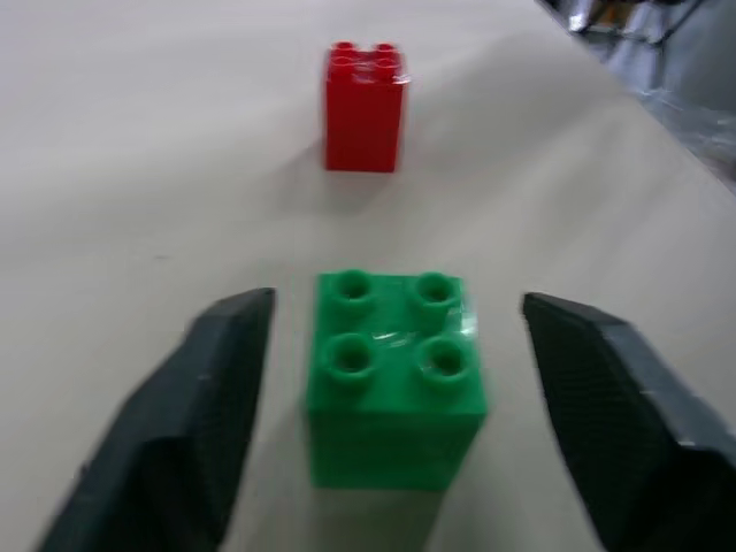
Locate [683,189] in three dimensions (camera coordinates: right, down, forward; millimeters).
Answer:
(130, -37, 185)

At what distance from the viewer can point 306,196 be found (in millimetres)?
179

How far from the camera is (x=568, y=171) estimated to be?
0.192 m

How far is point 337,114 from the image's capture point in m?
0.174

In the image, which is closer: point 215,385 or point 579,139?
point 215,385

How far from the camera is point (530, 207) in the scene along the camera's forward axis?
17.4 cm

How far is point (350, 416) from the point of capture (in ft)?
0.258

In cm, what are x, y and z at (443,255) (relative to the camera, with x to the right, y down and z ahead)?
(2.6, -0.7, 15.5)

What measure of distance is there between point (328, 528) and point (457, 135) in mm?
174

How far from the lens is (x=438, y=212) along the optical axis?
17.2cm

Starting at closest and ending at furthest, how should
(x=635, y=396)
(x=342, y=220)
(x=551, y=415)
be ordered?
(x=635, y=396), (x=551, y=415), (x=342, y=220)

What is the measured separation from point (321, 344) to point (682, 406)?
0.058 metres

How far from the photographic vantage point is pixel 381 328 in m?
0.091

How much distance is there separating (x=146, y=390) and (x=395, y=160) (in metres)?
0.144

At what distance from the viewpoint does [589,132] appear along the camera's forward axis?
0.708 ft

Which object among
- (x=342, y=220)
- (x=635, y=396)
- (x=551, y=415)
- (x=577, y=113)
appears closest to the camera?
(x=635, y=396)

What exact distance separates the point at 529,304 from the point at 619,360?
3.7cm

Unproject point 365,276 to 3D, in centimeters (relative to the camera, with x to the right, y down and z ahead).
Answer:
(-0.1, 0.0, 9.5)

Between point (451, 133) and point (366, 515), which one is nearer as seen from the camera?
point (366, 515)

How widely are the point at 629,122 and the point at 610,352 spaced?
20.0cm

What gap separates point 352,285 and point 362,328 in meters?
0.010

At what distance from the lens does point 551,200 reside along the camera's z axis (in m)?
0.177

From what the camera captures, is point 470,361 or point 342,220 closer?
point 470,361
